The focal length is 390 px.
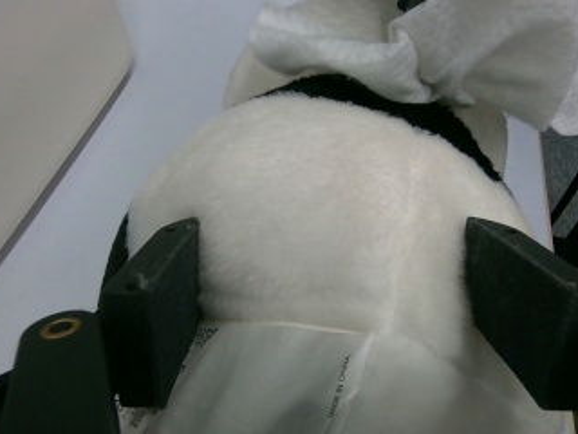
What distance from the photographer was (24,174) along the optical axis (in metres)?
0.222

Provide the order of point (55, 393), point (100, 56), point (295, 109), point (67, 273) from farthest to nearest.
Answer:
point (100, 56)
point (67, 273)
point (295, 109)
point (55, 393)

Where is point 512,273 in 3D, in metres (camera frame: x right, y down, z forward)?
(0.044, 0.011, 0.075)

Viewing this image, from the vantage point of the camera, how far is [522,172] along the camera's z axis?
0.249 metres

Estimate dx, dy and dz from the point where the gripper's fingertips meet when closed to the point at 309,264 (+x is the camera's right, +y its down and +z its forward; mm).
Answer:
(-8, 3, -25)

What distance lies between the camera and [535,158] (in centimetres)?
25.5

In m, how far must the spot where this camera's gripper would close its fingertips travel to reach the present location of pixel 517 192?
0.185

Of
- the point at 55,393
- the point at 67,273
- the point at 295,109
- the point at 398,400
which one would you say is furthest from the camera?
the point at 67,273

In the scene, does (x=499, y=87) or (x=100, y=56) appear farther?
(x=100, y=56)

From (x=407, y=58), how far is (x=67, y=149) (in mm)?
220

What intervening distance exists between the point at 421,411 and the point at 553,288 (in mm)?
37

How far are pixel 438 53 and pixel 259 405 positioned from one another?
11.0 cm

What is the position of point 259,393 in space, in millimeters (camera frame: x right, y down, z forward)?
(-6, 37, 82)

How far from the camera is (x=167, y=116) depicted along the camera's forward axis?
0.279 meters

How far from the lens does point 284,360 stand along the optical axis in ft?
0.270

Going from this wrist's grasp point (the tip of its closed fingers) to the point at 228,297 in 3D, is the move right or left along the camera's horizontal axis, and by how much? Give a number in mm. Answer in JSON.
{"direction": "left", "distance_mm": 27}

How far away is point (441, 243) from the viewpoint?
0.093m

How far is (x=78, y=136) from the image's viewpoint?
0.842 ft

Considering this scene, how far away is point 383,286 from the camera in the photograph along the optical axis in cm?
8.6

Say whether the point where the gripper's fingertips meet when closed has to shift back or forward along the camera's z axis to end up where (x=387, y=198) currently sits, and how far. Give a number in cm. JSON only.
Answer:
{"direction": "back", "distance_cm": 2.0}

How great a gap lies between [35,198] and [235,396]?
21.2 centimetres

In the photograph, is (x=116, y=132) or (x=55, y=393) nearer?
(x=55, y=393)

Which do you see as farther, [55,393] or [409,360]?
[409,360]

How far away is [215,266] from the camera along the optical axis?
0.093 meters

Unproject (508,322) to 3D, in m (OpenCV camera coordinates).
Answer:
(0.044, 0.021, 0.077)

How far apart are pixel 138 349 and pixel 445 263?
6.8cm

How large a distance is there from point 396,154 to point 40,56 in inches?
8.15
